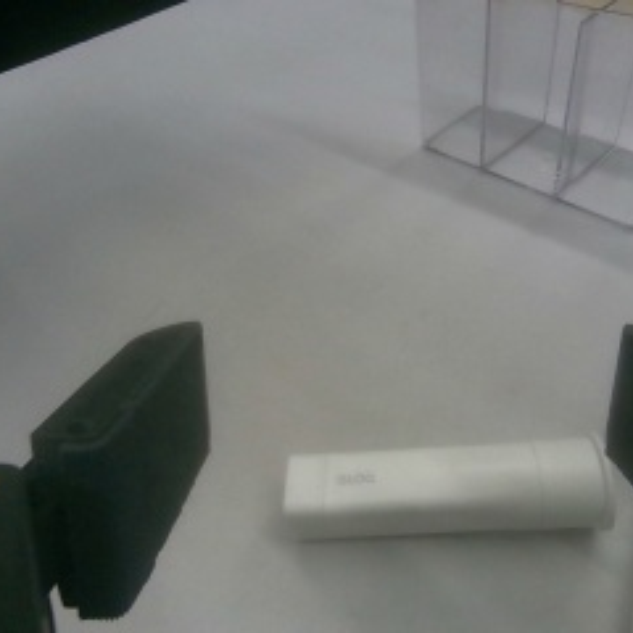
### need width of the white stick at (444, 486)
Around 2.3 cm

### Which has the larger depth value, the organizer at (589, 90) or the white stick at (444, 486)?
The organizer

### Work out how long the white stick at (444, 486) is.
Around 8.7 cm

